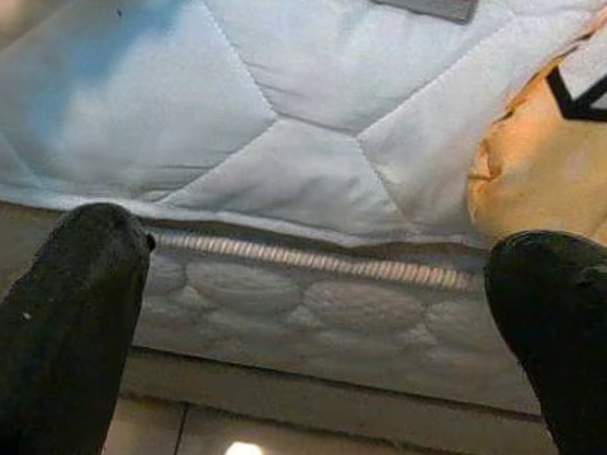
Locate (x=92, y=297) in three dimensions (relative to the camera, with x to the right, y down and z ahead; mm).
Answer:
(-26, 8, 74)

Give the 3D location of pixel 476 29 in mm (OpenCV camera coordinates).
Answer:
(77, -88, 271)

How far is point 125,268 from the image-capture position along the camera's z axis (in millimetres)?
88

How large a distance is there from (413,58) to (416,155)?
0.044m

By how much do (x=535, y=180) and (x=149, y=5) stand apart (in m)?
0.192

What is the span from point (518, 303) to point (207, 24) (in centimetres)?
22.7

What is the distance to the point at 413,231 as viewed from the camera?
28.8cm

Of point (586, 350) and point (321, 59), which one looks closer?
point (586, 350)

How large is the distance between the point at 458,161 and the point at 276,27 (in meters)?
0.102

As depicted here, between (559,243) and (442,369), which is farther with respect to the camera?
(442,369)

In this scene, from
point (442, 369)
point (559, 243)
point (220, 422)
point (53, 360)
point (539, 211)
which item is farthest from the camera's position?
point (220, 422)

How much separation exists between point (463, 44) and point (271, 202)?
0.371ft

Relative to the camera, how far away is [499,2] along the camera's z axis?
27.3 centimetres

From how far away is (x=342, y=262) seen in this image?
1.104ft

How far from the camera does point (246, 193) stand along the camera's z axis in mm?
297

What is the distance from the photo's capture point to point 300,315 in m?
0.401

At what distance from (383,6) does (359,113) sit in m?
0.051

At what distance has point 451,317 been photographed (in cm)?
36.8

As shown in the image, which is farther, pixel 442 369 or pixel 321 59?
pixel 442 369

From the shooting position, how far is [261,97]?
0.912ft

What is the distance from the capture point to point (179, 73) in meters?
0.281

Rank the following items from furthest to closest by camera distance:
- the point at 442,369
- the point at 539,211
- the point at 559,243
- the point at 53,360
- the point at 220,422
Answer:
the point at 220,422
the point at 442,369
the point at 539,211
the point at 559,243
the point at 53,360

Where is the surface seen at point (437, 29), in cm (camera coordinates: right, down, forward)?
(6.0, -8.8, 27.2)
